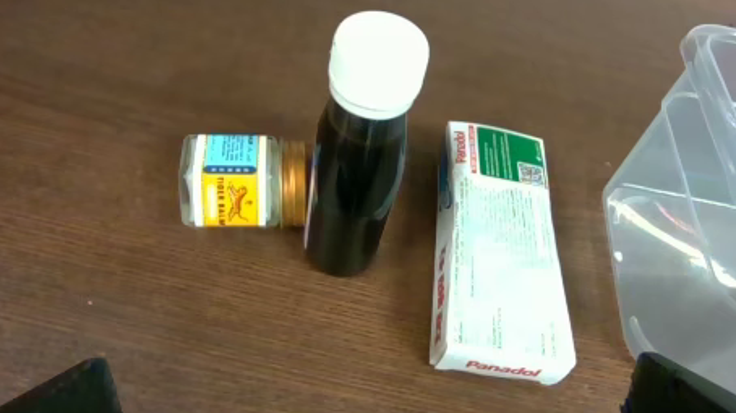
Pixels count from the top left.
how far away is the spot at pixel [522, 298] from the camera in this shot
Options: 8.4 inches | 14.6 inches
8.4 inches
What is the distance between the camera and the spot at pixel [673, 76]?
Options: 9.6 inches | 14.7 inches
14.7 inches
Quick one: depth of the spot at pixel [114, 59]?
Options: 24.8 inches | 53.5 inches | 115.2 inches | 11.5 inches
11.5 inches
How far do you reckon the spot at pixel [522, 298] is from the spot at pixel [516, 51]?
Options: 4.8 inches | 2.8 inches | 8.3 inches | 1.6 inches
8.3 inches
